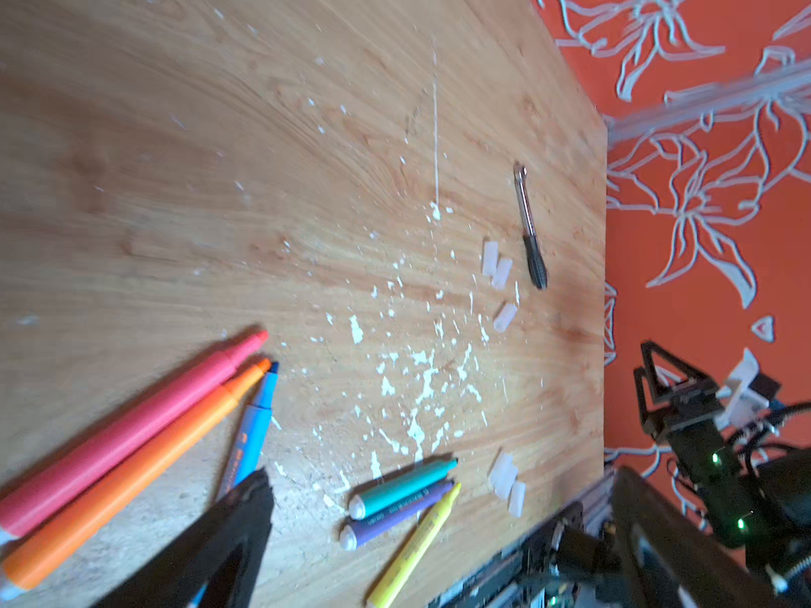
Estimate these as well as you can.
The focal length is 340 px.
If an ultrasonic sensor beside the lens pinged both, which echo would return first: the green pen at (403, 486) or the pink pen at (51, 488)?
the pink pen
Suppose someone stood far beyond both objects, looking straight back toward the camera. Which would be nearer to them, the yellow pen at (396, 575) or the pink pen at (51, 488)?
the yellow pen
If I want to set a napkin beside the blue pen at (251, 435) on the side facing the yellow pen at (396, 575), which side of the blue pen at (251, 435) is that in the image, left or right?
right
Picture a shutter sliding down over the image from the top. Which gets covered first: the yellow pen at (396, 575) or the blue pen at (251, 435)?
the blue pen
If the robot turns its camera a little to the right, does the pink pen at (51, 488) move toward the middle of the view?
no
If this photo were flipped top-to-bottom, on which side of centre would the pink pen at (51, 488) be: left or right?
left
